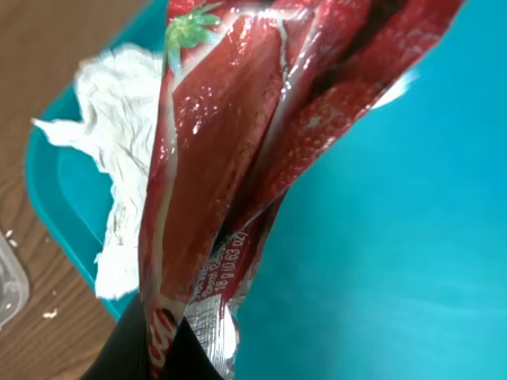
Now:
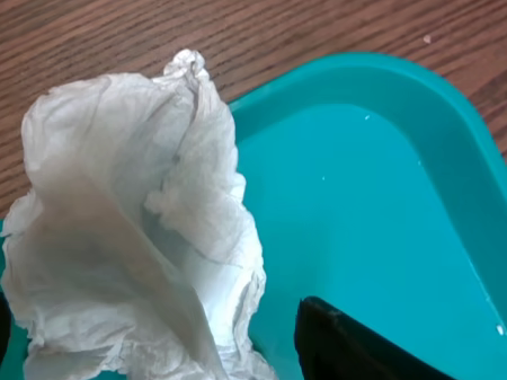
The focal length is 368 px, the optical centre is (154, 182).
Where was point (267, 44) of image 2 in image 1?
out of view
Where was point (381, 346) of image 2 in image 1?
on the gripper
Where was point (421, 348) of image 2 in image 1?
out of view
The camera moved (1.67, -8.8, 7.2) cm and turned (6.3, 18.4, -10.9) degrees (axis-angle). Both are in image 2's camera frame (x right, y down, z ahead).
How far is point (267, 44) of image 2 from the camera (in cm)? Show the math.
Match in image 1: out of view, so can't triangulate
Depth by eye ≈ 13.8 cm
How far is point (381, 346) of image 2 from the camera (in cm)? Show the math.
Match in image 1: it moves with the camera, so can't triangulate
Depth by eye ≈ 6.6 cm
